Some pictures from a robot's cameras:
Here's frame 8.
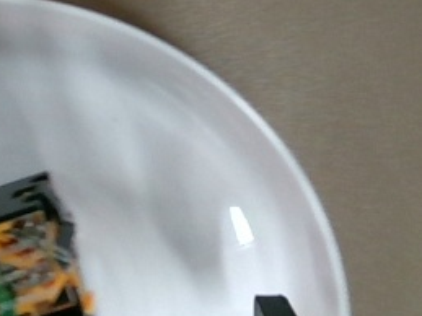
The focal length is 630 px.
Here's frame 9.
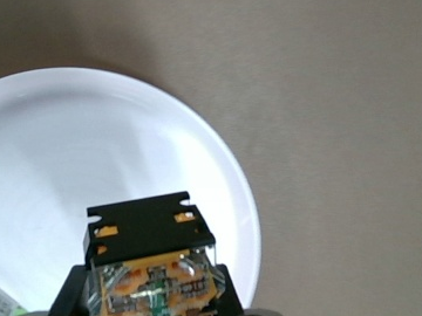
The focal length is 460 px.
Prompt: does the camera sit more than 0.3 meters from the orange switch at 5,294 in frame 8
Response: no

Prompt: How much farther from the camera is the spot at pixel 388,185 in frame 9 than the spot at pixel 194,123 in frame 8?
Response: 0.096 meters

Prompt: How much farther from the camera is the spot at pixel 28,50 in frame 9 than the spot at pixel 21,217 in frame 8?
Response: 0.072 meters

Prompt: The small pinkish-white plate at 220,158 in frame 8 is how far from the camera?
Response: about 0.167 meters

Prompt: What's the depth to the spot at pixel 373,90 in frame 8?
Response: about 0.176 meters

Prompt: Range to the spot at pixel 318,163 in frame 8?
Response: about 0.179 meters

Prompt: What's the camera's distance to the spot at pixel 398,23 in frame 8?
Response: about 0.171 meters

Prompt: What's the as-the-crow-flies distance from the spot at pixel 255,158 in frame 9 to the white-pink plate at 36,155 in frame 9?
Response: about 0.112 meters

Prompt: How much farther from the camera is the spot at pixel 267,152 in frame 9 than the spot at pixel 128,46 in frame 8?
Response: 0.097 meters

